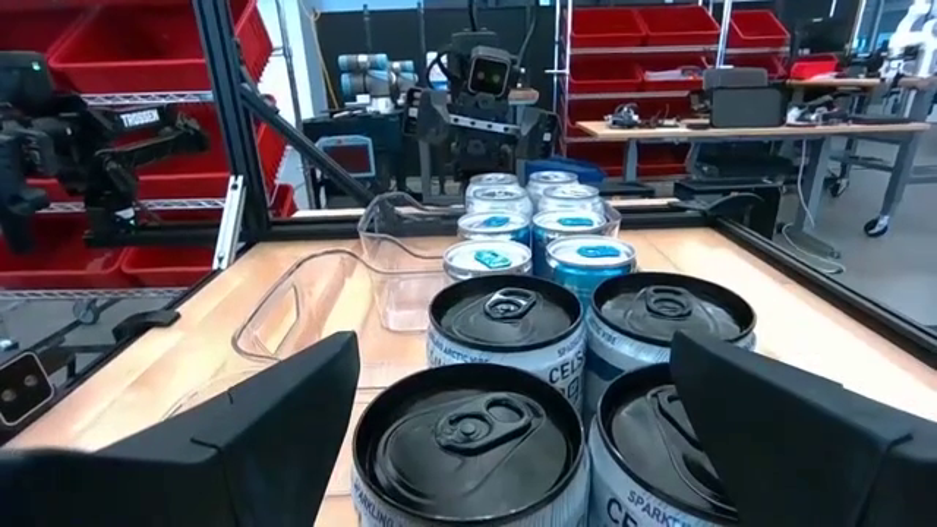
**Question:** Shift needed to aim at the dark-topped can @ 470,454, excluding any forward motion in centimetres?
**Answer:** Shift it 1.1 centimetres to the left and 2.9 centimetres down.

**Question:** Camera view: the blue-tabbed soda can @ 587,258 left or right of the gripper?
**Answer:** The blue-tabbed soda can @ 587,258? right.

**Question:** fingertips to the blue-topped can @ 483,226, forward component along the tool axis only in centimetres?
**Answer:** That'd be 23.2 centimetres.

**Question:** Would the blue-tabbed soda can @ 587,258 remain out ahead of the end effector after it moves 21 centimetres forward? Answer yes or no.
**Answer:** no

